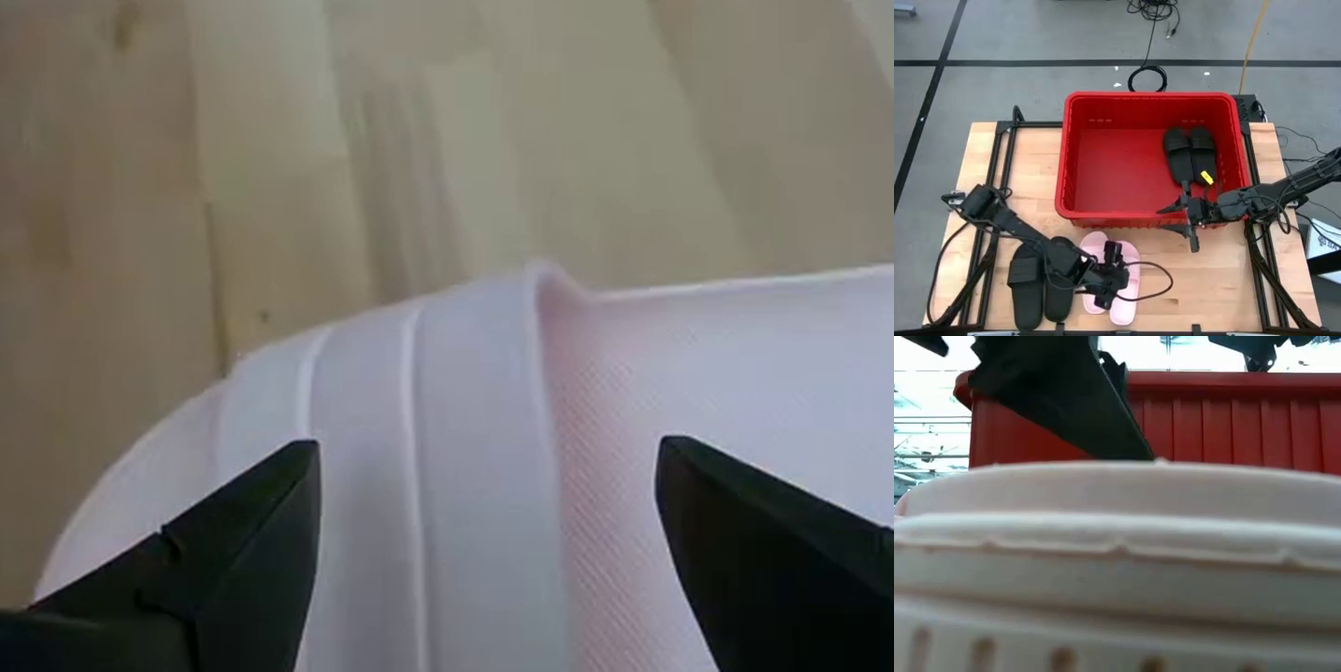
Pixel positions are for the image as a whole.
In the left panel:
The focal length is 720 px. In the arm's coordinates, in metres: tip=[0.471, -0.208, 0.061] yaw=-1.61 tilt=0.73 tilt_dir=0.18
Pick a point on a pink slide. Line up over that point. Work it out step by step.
Pink slide: pixel (710, 394)
Where the gripper would land: (519, 513)
Error right in the picture: about 0.043 m
Error up in the picture: about 0.022 m
Picture right, in the arm's axes = (cos(yaw), sin(yaw)) = (cos(-1.61), sin(-1.61)) = (-0.039, -0.999)
Picture up, in the arm's axes = (-sin(yaw), cos(yaw)) = (0.999, -0.039)
Move = error right * picture right + error up * picture up = 0.043 * (-0.039, -0.999) + 0.022 * (0.999, -0.039) = (0.020, -0.044) m
Target = tip + move = (0.471, -0.208) + (0.020, -0.044) = (0.491, -0.252) m
Distance to move = sqrt(0.020^2 + (-0.044)^2) = 0.048 m
Lined up already (within 0.02 m)? 0.048 >= 0.02, so no
